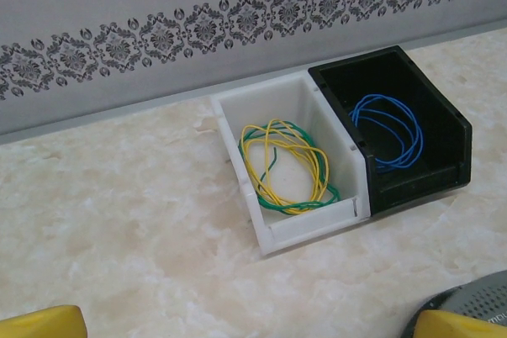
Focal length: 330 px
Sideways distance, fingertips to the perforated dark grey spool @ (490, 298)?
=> From here, 17.5cm to the right.
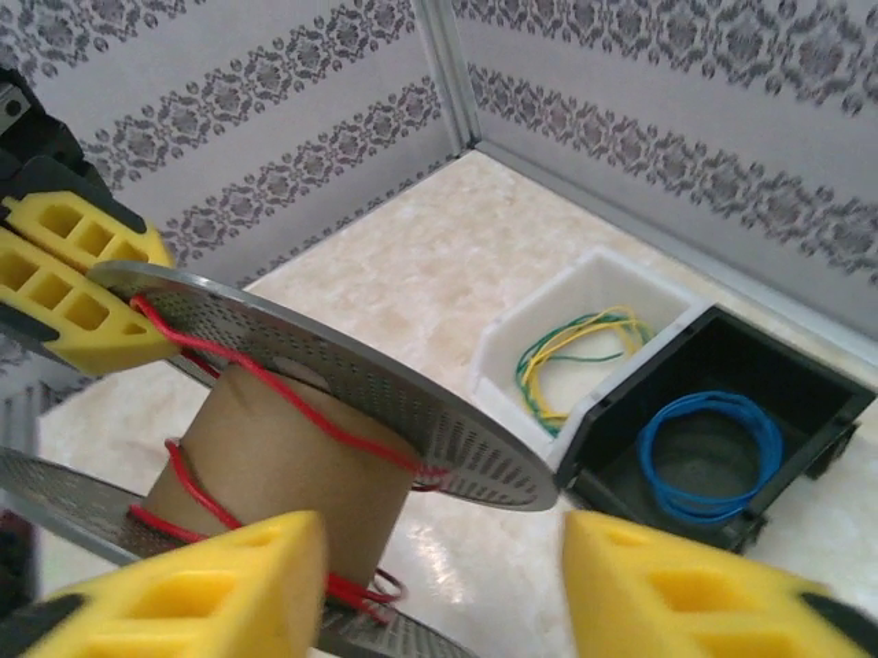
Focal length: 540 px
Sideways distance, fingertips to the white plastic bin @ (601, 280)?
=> From here, 15.3cm to the right.
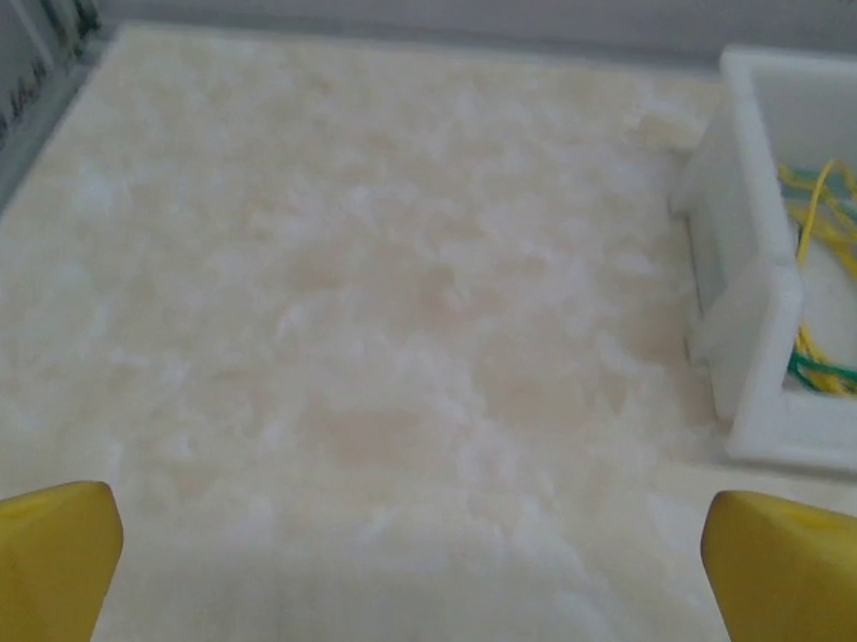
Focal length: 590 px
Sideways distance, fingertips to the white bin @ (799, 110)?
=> From here, 19.0cm to the right.
